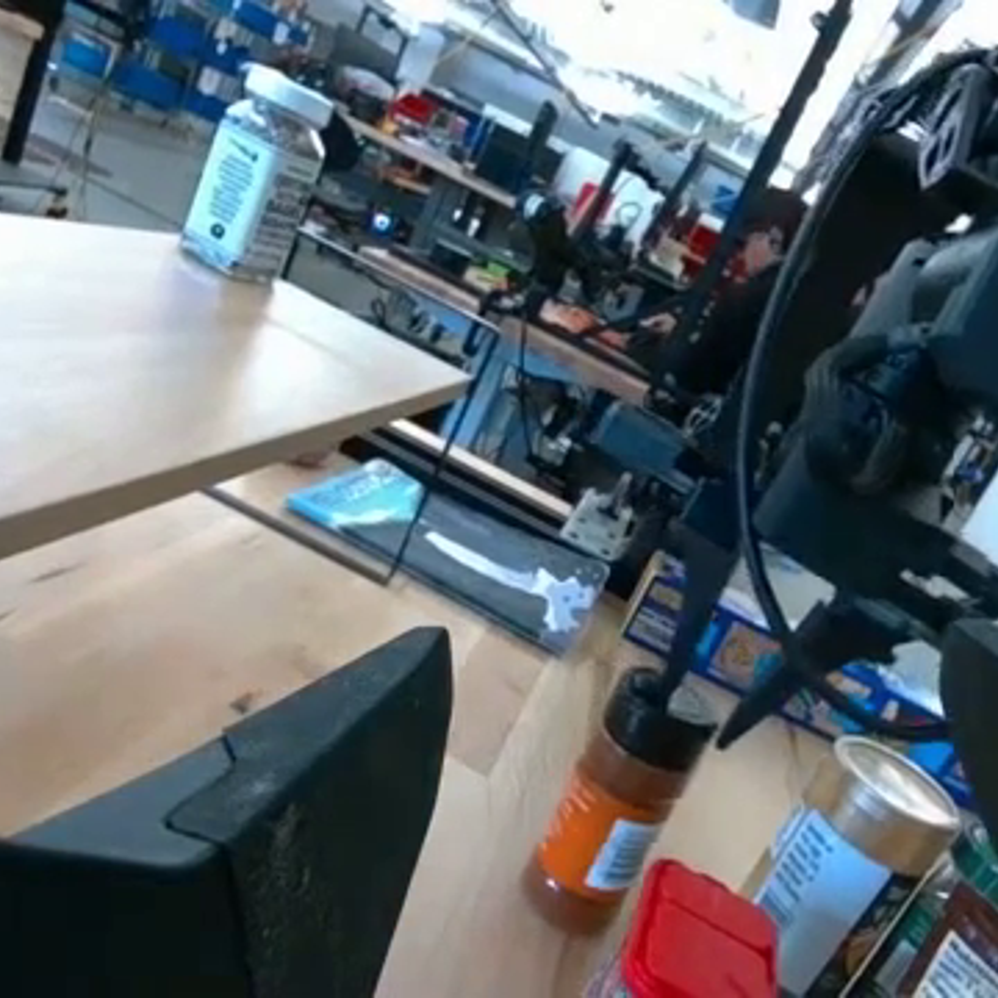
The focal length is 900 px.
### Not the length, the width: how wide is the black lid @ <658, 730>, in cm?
4.2 centimetres

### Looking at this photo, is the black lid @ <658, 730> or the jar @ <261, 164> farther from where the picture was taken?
The jar

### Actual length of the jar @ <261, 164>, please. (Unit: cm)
10.5 centimetres

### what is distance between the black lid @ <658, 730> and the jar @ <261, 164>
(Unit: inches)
14.1 inches

